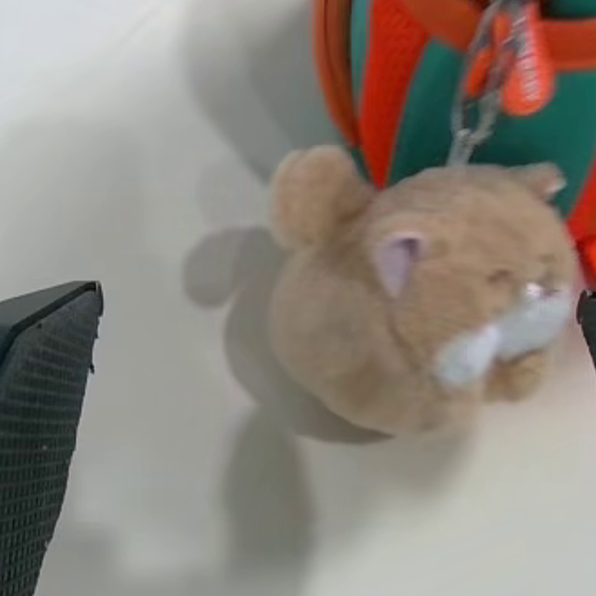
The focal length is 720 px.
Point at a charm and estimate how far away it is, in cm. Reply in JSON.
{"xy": [412, 299], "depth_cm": 14.1}
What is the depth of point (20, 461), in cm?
7.5
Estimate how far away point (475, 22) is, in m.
0.145
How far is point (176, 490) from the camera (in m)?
0.168
